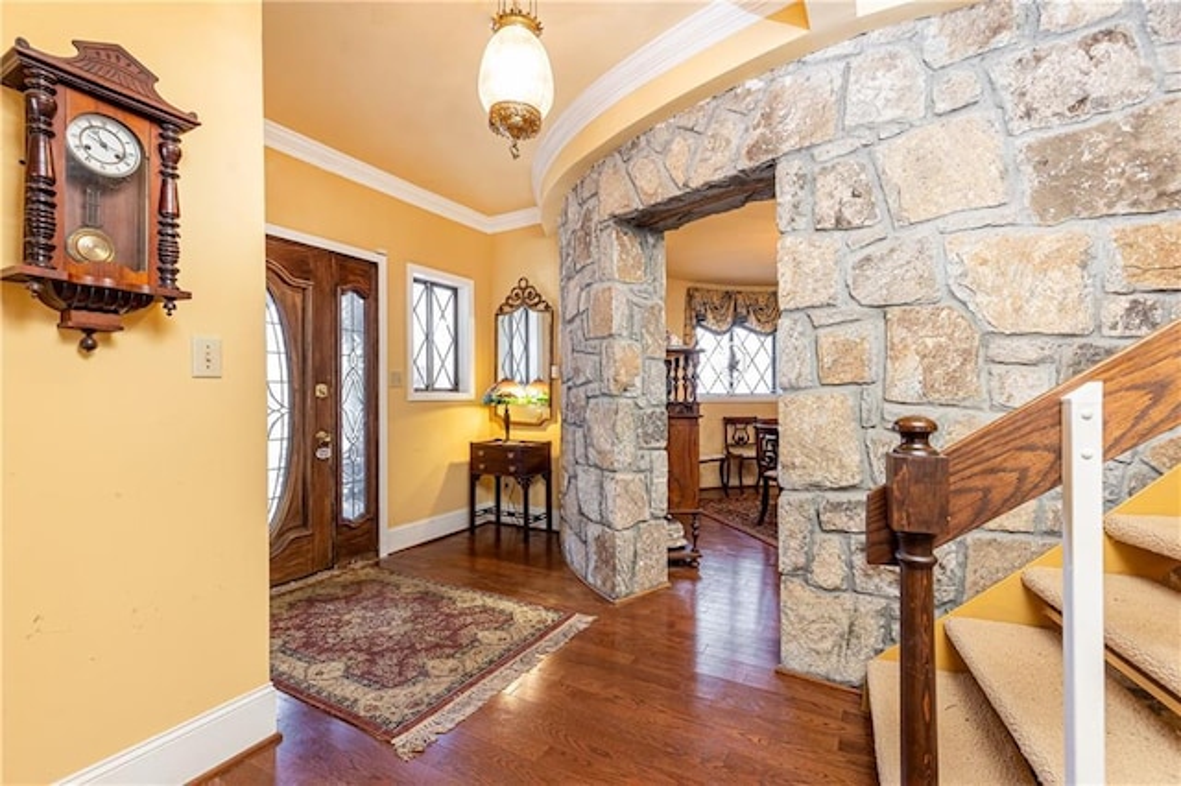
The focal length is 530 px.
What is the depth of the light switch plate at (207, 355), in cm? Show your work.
Endpoints: (206, 336), (206, 378)
True size ~ 12.7 cm
Size in the image = 378 - 336 = 42 px
Distance from the camera = focal length * true size / size in the image = 530 * 12.7 / 42 = 160.3 cm
